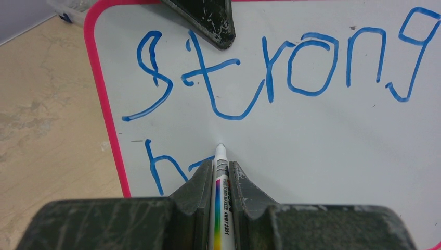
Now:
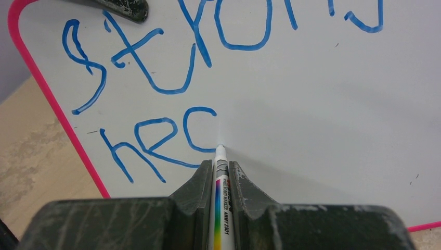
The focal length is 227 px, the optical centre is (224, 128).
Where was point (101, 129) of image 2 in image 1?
[147, 140]
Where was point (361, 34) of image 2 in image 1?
[393, 101]
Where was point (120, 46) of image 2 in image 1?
[195, 66]
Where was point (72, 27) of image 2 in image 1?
[152, 37]
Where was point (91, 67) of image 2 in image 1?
[158, 79]
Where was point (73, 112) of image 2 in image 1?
[123, 118]
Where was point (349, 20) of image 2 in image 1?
[388, 89]
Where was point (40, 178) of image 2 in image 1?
[8, 168]
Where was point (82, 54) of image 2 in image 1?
[154, 65]
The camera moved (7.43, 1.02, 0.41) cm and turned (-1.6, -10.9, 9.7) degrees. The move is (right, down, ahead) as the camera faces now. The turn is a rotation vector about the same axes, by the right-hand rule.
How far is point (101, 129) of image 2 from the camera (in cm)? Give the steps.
Match in image 1: (147, 140)
Lens distortion: small
With the camera's turn undone = (147, 140) rotated by (1.6, 10.9, -9.7) degrees = (195, 142)
Disparity in x = 195 - 101 = 94 px
Pixels from centre = 195 - 224 = -29 px
Depth = (focal length * move right - pixels from centre * move ahead) / disparity = (227 * 7.43 - (-29) * 0.41) / 94 = (1686.61 - (-11.89)) / 94 = 1698.5 / 94 = 18.1 cm
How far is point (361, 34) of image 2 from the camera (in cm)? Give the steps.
Match in image 1: (393, 101)
Lens distortion: small
With the camera's turn undone = (393, 101) rotated by (1.6, 10.9, -9.7) degrees = (464, 51)
Disparity in x = 464 - 361 = 103 px
Pixels from centre = 464 - 224 = 240 px
Depth = (focal length * move right - pixels from centre * move ahead) / disparity = (227 * 7.43 - 240 * 0.41) / 103 = (1686.61 - 98.4) / 103 = 1588.21 / 103 = 15.4 cm
